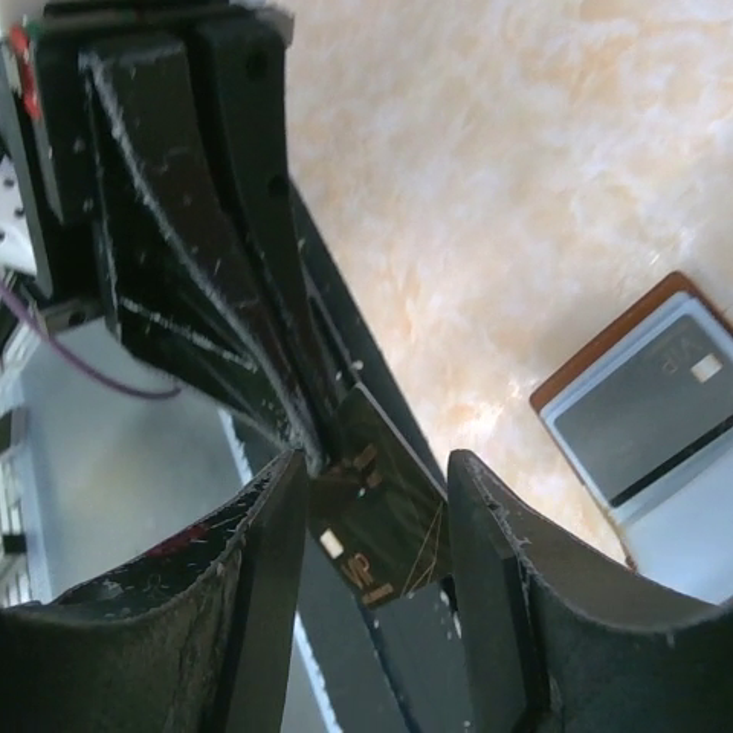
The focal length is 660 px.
Input: If the robot kept only the right half of the image, would the grey credit card at (675, 397) still be visible? Return JSON.
Output: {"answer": "yes"}
Input: To put the grey credit card at (675, 397) dead centre, is aiming the camera a bit more to the right the correct fix? Return JSON.
Output: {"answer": "yes"}
